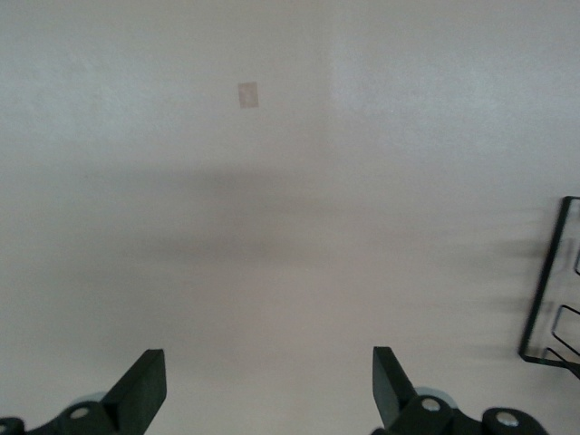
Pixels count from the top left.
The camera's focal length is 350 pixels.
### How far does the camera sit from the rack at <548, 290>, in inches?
Approximately 17.8in

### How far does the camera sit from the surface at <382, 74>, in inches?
Approximately 16.2in

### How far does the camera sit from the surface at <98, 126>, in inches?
Approximately 18.2in

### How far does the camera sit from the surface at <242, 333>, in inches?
Approximately 20.2in

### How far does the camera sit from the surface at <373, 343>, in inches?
Approximately 19.5in

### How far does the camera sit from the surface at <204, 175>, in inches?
Approximately 18.2in

